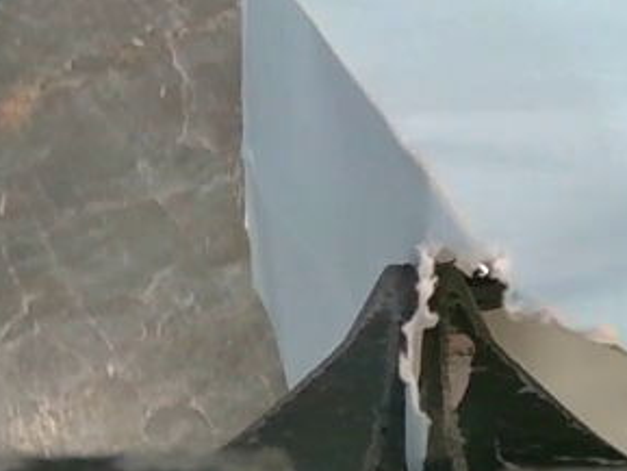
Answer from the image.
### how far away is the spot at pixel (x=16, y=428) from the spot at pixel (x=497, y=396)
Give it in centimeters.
~28.7cm

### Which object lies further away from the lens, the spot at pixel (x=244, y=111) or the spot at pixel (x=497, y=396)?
the spot at pixel (x=244, y=111)

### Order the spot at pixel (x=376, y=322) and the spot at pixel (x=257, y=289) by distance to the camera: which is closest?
the spot at pixel (x=376, y=322)

